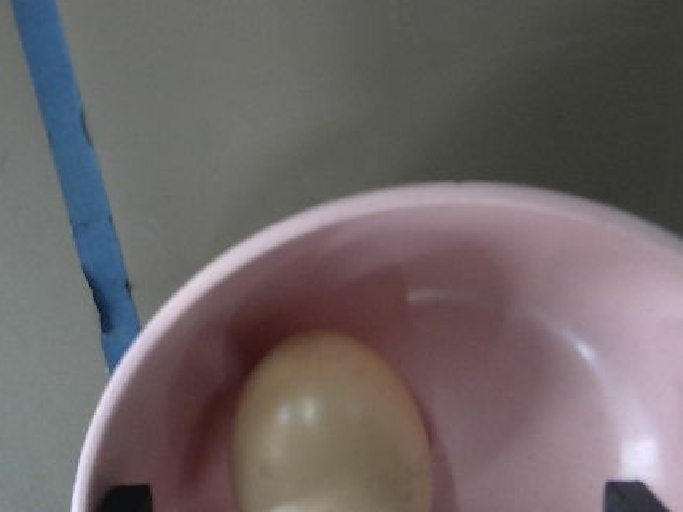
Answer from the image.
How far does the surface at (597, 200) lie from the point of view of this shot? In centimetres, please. 17.1 centimetres
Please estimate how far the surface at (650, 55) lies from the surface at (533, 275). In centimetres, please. 5.9 centimetres
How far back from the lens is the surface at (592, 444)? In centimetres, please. 17.2 centimetres
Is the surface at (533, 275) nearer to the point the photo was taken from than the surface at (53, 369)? yes
